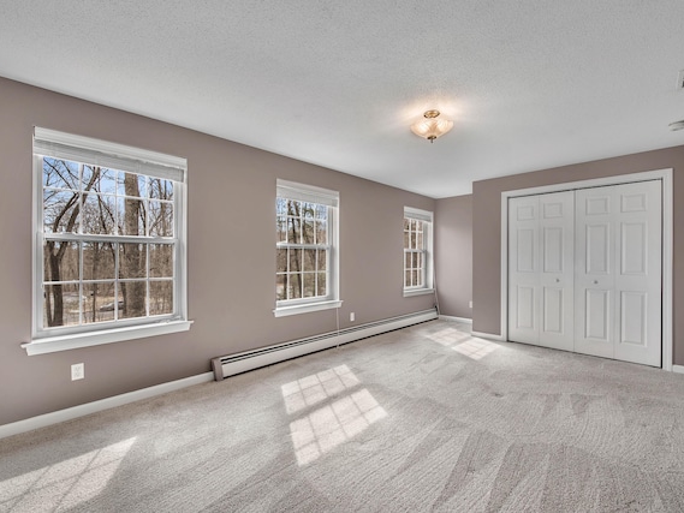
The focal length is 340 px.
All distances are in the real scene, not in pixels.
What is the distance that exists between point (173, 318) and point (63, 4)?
93.4 inches

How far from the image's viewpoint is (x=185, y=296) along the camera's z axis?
10.4 ft

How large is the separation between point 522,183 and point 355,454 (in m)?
4.23

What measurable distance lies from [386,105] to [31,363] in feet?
10.7

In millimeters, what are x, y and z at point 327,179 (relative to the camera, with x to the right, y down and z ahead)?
(-194, -1036, 4535)

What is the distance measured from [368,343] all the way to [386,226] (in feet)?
6.25

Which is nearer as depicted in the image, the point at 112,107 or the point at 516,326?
the point at 112,107

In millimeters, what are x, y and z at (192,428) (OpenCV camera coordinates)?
(-1064, 1227, 2402)

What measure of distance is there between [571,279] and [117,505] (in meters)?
4.90

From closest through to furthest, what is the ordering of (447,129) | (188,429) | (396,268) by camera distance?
(188,429)
(447,129)
(396,268)

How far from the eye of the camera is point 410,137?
340cm

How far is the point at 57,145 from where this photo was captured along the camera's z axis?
8.28ft

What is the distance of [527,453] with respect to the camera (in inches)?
82.8

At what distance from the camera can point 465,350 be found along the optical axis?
441 cm

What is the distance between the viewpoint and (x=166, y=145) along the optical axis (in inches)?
121

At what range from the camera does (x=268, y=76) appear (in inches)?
89.9

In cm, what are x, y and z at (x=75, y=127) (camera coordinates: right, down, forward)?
(-206, -99, 260)

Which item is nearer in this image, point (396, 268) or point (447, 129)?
point (447, 129)

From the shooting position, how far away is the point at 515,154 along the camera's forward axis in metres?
3.90

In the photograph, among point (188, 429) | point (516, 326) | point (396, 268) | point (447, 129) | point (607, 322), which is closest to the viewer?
point (188, 429)

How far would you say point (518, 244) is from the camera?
4.75 metres

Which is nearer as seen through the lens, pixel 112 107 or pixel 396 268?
pixel 112 107

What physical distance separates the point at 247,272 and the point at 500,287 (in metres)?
3.58
